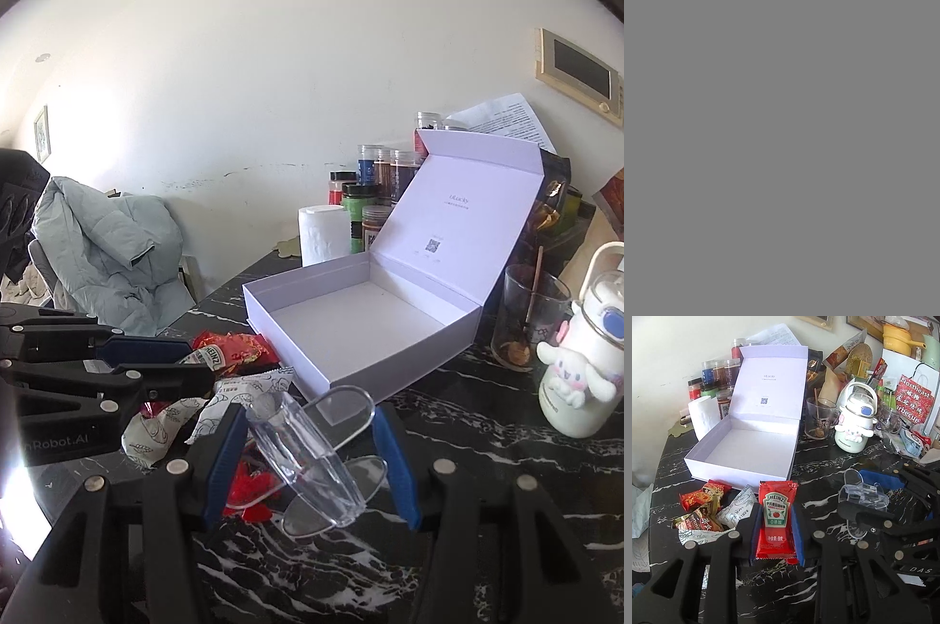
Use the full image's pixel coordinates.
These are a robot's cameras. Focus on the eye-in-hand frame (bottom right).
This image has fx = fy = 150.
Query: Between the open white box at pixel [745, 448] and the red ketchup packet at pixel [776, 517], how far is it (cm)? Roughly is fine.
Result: 29
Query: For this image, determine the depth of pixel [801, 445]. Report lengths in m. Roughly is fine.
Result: 0.40
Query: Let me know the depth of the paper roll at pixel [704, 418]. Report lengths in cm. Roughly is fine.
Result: 34
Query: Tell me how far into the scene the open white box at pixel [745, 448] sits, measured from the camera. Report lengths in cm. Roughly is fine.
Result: 37
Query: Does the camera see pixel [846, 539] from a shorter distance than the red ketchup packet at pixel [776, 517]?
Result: No
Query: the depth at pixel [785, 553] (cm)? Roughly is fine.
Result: 10
